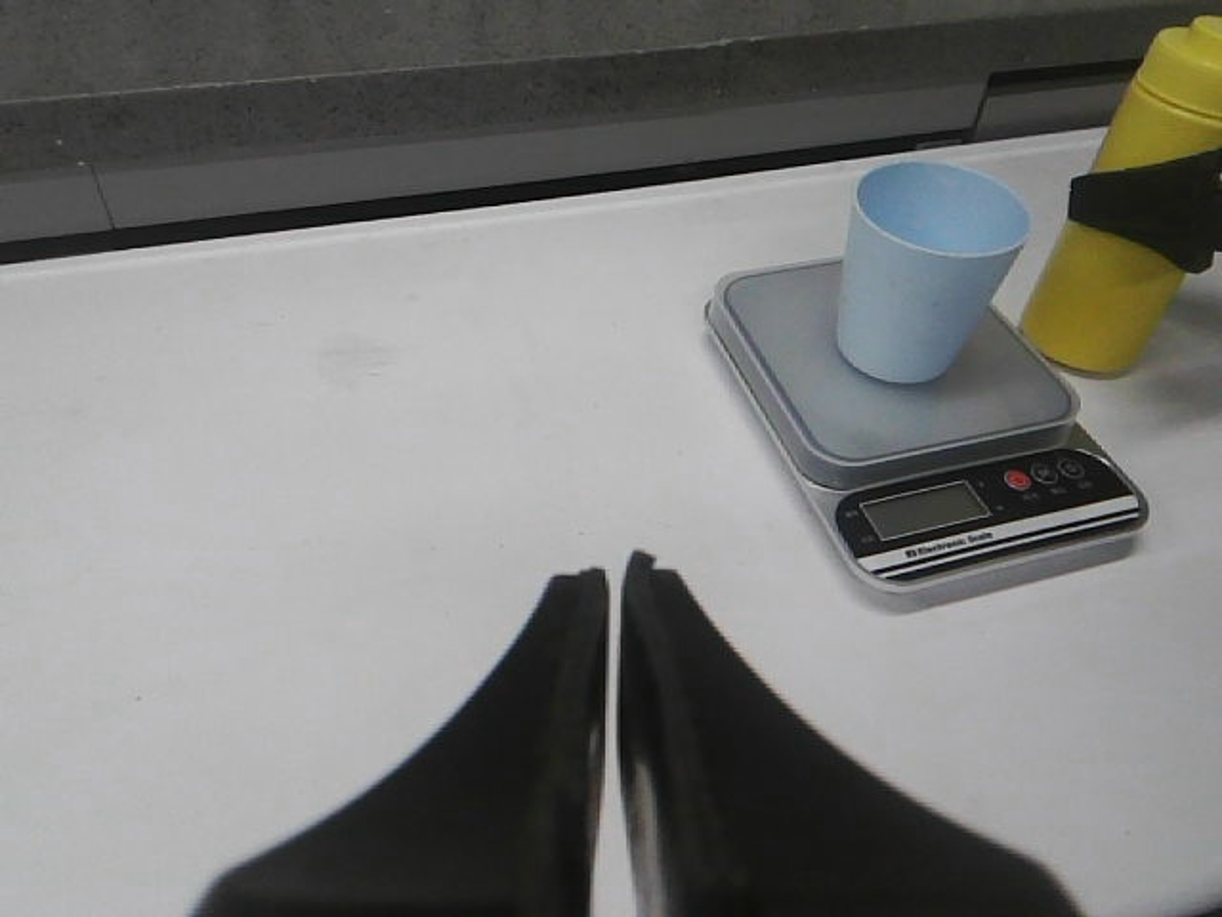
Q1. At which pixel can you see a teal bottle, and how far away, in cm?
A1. This image doesn't seem to have a teal bottle in it.

Q2. Locate the scale with one point.
A2. (932,436)

